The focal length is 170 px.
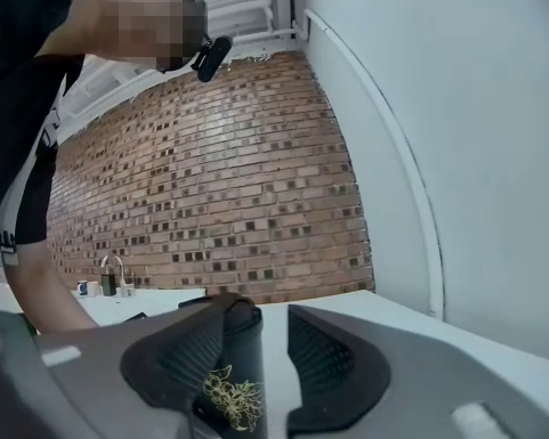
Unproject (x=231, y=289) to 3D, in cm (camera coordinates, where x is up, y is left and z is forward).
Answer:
(-33.7, 20.5, 77.8)

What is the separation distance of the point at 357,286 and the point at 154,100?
186.2cm

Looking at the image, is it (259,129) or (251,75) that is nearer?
(259,129)

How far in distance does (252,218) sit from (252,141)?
430mm

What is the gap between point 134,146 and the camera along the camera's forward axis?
37.50 inches

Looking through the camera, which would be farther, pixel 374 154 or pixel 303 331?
pixel 374 154

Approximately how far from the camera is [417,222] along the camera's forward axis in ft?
1.502

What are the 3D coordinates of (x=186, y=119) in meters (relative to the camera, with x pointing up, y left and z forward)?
(0.671, 0.567, 0.959)

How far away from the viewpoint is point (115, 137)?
0.989 m

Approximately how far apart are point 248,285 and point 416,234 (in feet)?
2.292

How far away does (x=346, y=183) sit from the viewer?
0.843 metres

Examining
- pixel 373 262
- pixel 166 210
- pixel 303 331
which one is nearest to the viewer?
pixel 303 331

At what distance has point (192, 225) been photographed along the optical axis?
83.7cm

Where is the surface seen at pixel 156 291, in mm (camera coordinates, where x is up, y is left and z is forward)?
(-387, 618, 755)

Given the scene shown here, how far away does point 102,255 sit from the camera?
830 mm

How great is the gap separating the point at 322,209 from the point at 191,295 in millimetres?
751

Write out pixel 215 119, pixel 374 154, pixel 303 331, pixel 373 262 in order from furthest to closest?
pixel 215 119 → pixel 373 262 → pixel 374 154 → pixel 303 331

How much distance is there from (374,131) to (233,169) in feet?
2.224

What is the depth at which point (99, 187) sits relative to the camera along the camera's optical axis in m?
0.917

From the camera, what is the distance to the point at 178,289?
0.784 metres

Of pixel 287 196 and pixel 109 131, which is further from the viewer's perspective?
pixel 109 131

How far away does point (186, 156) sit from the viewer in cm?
90.7

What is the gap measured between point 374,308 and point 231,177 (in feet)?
2.784
